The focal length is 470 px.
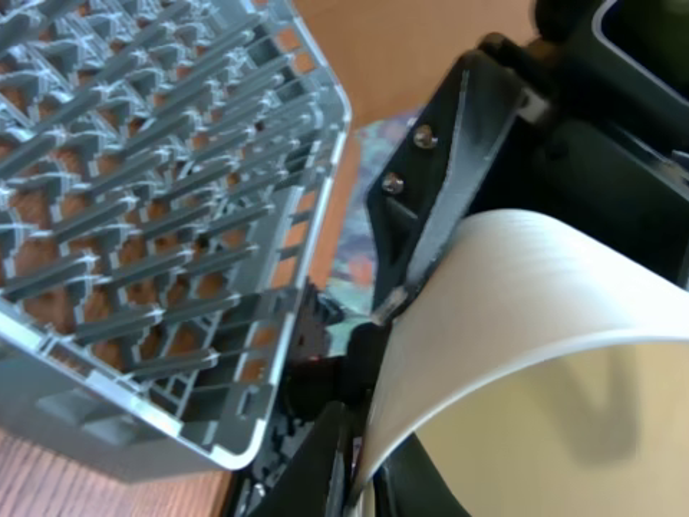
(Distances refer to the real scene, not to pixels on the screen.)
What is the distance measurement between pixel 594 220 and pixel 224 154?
0.383 metres

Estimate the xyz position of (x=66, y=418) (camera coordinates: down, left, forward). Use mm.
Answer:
(91, 158, 269)

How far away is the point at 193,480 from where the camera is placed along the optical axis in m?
0.392

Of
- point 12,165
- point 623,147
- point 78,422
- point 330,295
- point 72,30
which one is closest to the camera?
point 623,147

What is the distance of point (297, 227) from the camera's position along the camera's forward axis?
1.701 feet

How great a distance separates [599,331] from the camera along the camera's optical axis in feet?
0.213

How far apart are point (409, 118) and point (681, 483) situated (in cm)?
77.9

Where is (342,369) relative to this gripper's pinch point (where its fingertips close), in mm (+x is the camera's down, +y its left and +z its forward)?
(68, 4, 334)

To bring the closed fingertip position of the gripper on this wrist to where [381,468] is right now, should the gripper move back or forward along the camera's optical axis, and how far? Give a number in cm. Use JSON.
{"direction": "back", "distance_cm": 2.7}

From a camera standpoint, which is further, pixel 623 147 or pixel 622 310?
pixel 623 147

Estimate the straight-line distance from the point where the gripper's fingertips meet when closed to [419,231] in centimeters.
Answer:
4.8

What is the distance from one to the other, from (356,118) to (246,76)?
11.93 inches

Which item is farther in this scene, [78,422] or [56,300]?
[56,300]

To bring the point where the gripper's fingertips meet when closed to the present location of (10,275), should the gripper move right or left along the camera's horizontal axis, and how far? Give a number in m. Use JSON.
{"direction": "left", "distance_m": 0.220}

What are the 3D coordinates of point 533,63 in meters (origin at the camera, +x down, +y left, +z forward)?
(-0.062, -0.060, 0.145)

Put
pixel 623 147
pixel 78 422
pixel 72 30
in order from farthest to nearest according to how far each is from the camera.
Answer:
pixel 72 30 > pixel 78 422 > pixel 623 147

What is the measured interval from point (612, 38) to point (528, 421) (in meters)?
0.108

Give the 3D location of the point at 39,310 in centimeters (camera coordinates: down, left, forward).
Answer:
(3.5, 20.5, 31.8)

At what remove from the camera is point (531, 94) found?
0.142m

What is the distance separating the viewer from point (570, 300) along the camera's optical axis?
0.074 m

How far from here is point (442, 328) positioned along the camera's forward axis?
8.4 centimetres

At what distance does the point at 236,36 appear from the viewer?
21.42 inches

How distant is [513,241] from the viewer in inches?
4.01

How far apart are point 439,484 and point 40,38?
445mm

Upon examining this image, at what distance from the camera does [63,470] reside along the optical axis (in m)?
0.312

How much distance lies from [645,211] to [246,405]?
29.8 cm
